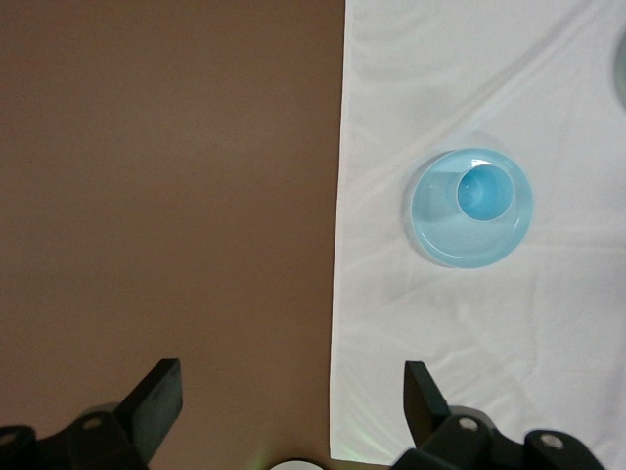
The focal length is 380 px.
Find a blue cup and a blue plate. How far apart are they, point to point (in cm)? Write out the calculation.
Blue cup: at (483, 193), depth ≈ 57.9 cm
Blue plate: at (435, 229), depth ≈ 59.8 cm
Gap across the image ≈ 8.8 cm
Depth gap = 59.8 − 57.9 = 1.9 cm
Total distance = √(gap across the image² + depth gap²) = √(8.8² + 1.9²) = 9.0 cm
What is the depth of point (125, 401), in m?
0.118
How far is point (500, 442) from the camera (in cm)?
10.5
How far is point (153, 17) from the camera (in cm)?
56.9
